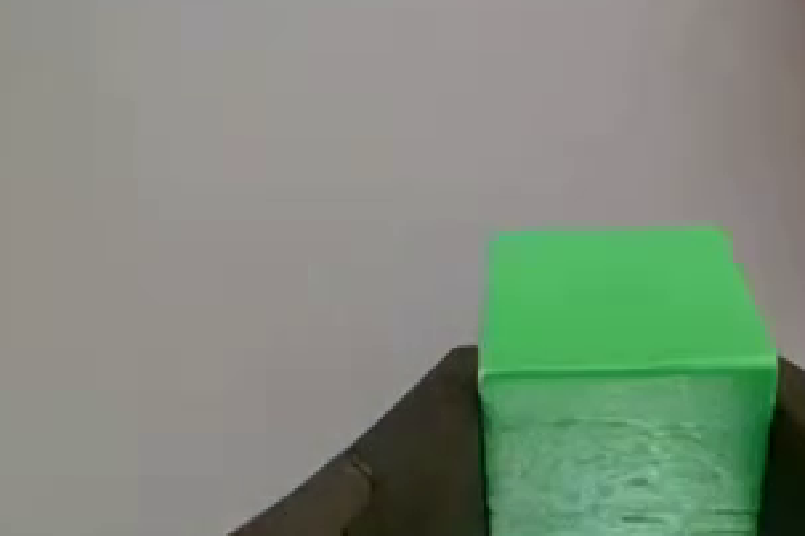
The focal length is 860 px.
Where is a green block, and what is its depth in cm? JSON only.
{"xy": [623, 388], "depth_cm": 8.3}
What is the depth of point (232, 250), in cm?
19.4
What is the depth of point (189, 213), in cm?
19.5
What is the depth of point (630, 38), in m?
0.21
